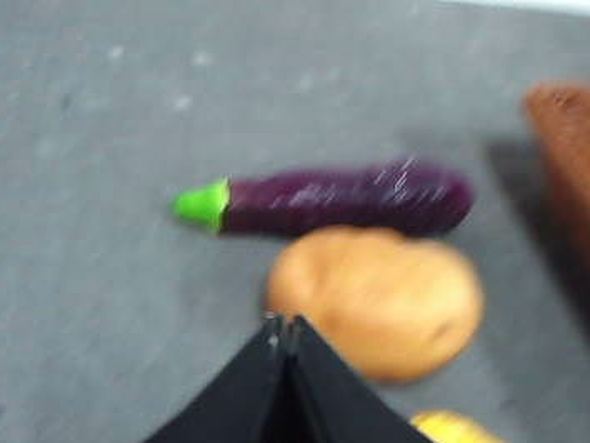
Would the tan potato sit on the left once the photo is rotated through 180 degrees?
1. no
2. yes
2
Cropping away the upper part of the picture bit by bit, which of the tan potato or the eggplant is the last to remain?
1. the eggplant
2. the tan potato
2
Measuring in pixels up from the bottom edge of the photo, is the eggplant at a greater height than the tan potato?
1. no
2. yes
2
